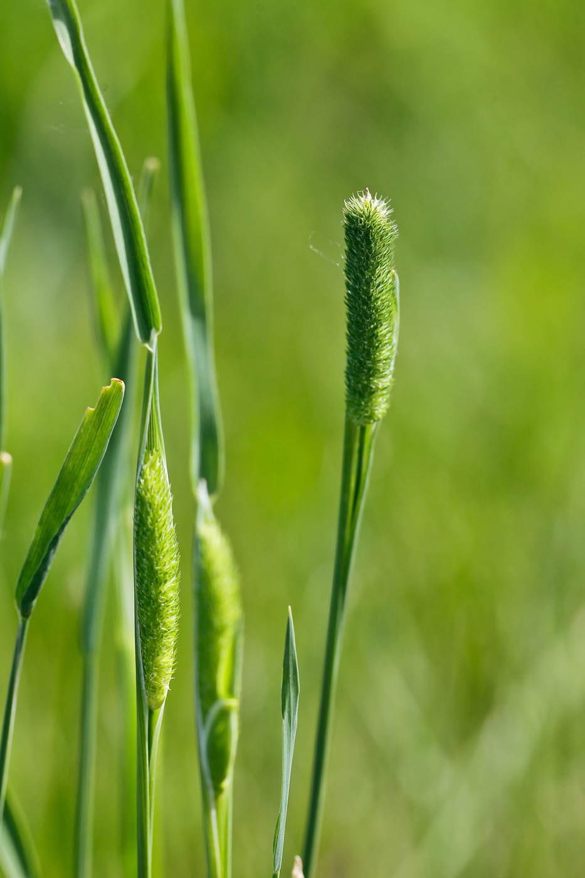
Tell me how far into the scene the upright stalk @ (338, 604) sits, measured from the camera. Relative to the camera, the upright stalk @ (338, 604) sits at a depth of 0.274 m.
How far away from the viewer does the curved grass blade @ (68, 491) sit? As far as I can tell, the curved grass blade @ (68, 491) is 0.251 m from the camera.
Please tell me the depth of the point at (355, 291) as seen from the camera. Relative to the camera, the point at (355, 291) sits at a depth of 0.257 m.
